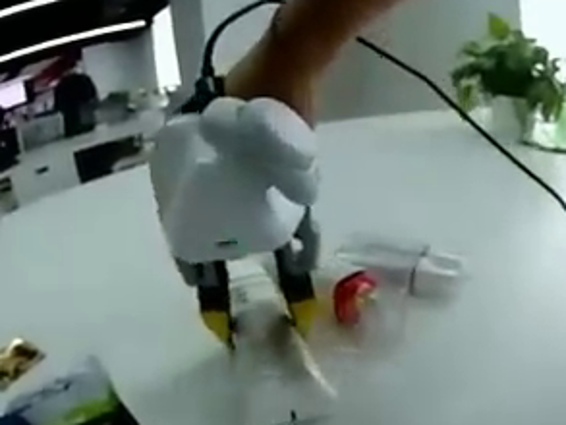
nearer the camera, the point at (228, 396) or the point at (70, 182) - the point at (228, 396)
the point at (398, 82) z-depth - 2.98 meters
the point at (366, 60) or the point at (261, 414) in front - the point at (261, 414)
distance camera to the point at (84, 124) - 3.39 meters
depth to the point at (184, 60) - 3.05 meters
